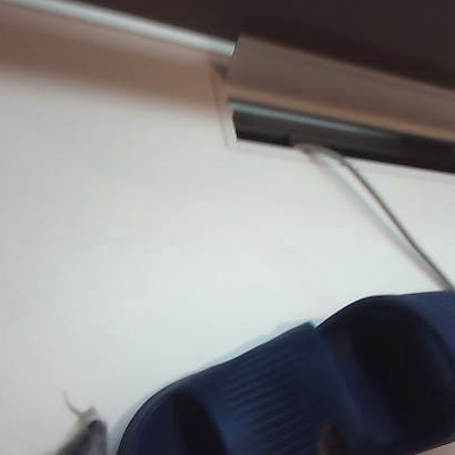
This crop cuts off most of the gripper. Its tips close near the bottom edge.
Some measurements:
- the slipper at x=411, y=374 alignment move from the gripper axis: Right by 4.5 in; down by 6.8 in
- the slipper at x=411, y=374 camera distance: 13.8 in
